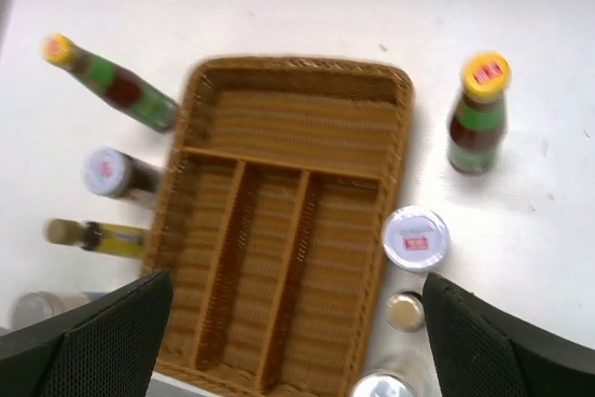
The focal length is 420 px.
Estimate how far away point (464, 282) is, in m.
0.47
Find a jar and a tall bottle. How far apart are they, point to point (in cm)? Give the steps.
Jar: at (115, 175), depth: about 51.9 cm
Tall bottle: at (104, 237), depth: about 51.0 cm
Offset in the image plane: about 7.8 cm
Depth offset = 51.9 - 51.0 = 0.9 cm
Distance = sqrt(offset in the image plane^2 + depth offset^2) = sqrt(7.8^2 + 0.9^2) = 7.9 cm
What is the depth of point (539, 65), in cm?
47.4
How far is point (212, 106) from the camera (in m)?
0.58
